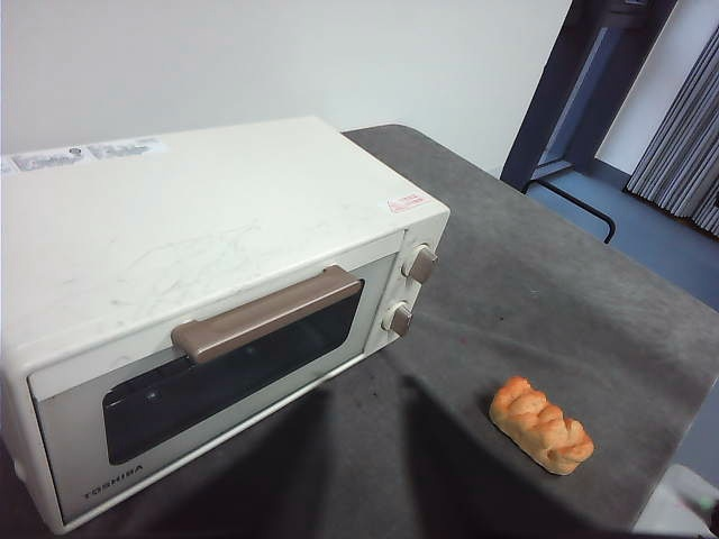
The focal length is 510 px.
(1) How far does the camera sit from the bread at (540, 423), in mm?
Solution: 519 mm
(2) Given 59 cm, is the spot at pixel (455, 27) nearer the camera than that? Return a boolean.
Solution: false
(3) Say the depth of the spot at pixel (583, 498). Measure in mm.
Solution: 512 mm
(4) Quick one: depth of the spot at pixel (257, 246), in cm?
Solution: 36.4 cm
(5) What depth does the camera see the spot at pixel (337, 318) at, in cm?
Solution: 46.5 cm
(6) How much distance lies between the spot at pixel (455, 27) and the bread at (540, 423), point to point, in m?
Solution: 0.931 m
